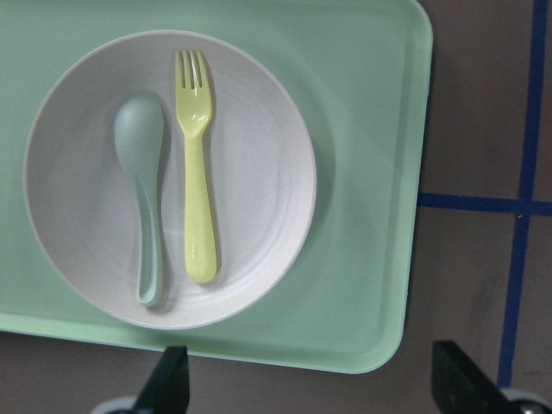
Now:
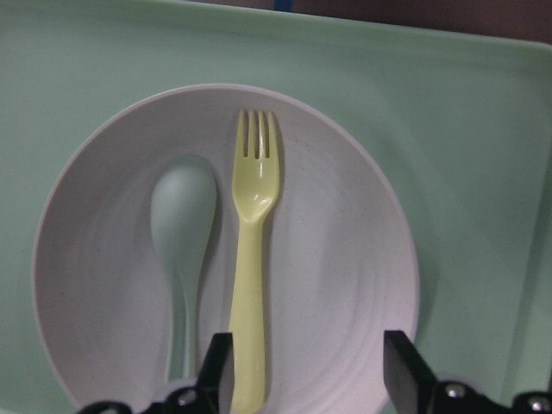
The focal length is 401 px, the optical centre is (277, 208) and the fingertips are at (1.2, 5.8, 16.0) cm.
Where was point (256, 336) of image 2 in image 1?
[206, 222]
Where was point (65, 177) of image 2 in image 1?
[43, 112]
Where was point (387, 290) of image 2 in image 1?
[298, 176]
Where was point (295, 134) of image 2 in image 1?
[220, 68]
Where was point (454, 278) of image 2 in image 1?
[346, 165]
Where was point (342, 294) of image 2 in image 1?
[267, 185]
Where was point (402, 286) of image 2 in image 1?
[306, 170]
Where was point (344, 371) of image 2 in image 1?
[273, 239]
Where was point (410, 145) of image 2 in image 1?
[307, 70]
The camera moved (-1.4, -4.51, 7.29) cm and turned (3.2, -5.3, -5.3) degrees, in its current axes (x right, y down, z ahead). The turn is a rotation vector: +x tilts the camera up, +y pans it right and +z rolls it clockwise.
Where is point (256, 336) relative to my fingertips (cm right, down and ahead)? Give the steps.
Match in image 1: (206, 222)
Lens distortion: small
Without the rotation = (206, 222) rotated by (-3.2, 5.3, 5.3) degrees = (242, 239)
Parallax in y = 239 - 336 = -97 px
Pixels from centre = 239 - 208 = 31 px
Depth = (focal length × move down - pixels from centre × move ahead) / parallax = (401 × (-4.51) - 31 × 7.29) / (-97) = (-1808.51 - 225.99) / (-97) = -2034.5 / (-97) = 21.0 cm
Right of the camera = (x - centre x) × depth / focal length = (256 - 277) × 21.0 / 401 = -1.1 cm
Down from the camera = (y - centre y) × depth / focal length = (336 - 208) × 21.0 / 401 = 6.7 cm
From the fingertips = (right, down, depth) - fingertips = (-1.1, 6.7, 21.0) - (1.2, 5.8, 16.0) = (-2.3, 0.9, 5.0) cm
Between the fingers? no
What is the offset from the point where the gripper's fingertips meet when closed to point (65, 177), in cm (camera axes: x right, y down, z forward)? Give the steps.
Match in image 1: (43, 112)
Lens distortion: small
Without the rotation = (43, 112) rotated by (-3.2, 5.3, 5.3) degrees = (101, 121)
Parallax in y = 121 - 177 = -56 px
Pixels from centre = 121 - 208 = -87 px
Depth = (focal length × move down - pixels from centre × move ahead) / parallax = (401 × (-4.51) - (-87) × 7.29) / (-56) = (-1808.51 - (-634.23)) / (-56) = -1174.28 / (-56) = 21.0 cm
Right of the camera = (x - centre x) × depth / focal length = (65 - 277) × 21.0 / 401 = -11.1 cm
Down from the camera = (y - centre y) × depth / focal length = (177 - 208) × 21.0 / 401 = -1.6 cm
From the fingertips = (right, down, depth) - fingertips = (-11.1, -1.6, 21.0) - (1.2, 5.8, 16.0) = (-12.3, -7.4, 5.0) cm
Between the fingers? no
